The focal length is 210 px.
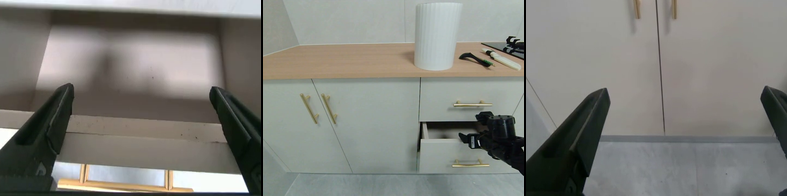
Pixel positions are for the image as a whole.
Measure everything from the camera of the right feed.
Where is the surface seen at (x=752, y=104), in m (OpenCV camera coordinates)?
(0.317, 0.019, 0.657)

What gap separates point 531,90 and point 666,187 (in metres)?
0.563

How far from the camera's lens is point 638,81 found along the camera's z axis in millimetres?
626

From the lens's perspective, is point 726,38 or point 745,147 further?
point 745,147

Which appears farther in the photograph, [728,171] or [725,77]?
[728,171]

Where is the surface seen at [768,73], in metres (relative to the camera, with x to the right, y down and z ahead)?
(0.323, -0.071, 0.574)

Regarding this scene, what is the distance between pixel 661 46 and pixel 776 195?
2.166ft

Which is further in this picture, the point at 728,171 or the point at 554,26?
the point at 728,171

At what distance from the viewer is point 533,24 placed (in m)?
0.521

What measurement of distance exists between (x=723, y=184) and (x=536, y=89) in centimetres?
71.8

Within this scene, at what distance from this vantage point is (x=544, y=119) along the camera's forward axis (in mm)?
761

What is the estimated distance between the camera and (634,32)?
519 millimetres

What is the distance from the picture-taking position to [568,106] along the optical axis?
0.709m

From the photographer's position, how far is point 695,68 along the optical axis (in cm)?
58.1

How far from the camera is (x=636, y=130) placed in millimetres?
788

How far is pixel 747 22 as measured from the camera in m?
0.480

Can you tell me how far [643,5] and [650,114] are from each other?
0.361m
